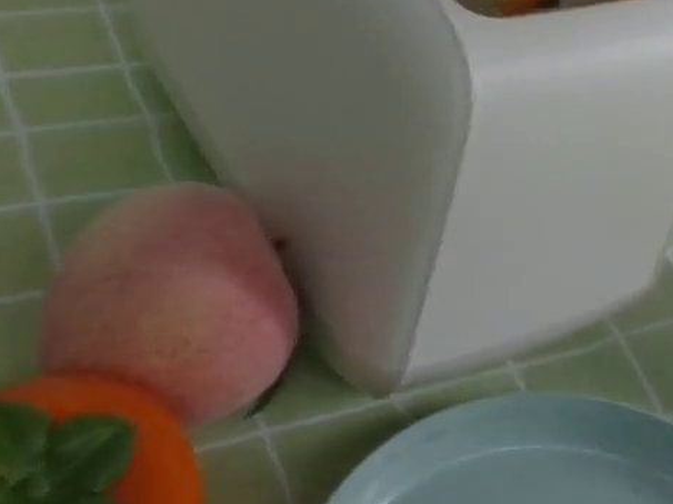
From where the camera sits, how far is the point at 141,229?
0.429 metres

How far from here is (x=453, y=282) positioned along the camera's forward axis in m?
0.405

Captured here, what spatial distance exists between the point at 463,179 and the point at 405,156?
0.021 m

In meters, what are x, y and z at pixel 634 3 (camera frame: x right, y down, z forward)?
(0.091, -0.077, 0.390)

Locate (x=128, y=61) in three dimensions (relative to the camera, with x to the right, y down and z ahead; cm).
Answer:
(-8.7, -8.2, 57.5)

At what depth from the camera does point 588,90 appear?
36.9 cm

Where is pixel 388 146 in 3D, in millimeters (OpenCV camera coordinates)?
(15, -32, 391)

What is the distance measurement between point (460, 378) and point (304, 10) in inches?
5.83

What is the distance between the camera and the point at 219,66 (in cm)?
48.8

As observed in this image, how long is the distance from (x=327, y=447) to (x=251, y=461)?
0.085 ft

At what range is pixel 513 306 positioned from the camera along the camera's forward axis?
42.9cm

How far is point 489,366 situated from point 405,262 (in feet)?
0.274

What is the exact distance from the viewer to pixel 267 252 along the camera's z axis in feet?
1.386

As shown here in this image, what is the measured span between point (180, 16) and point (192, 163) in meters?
0.060

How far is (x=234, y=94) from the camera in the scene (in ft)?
1.584

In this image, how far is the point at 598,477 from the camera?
468mm

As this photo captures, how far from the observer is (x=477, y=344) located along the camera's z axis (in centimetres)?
43.9

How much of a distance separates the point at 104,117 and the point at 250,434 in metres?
0.161
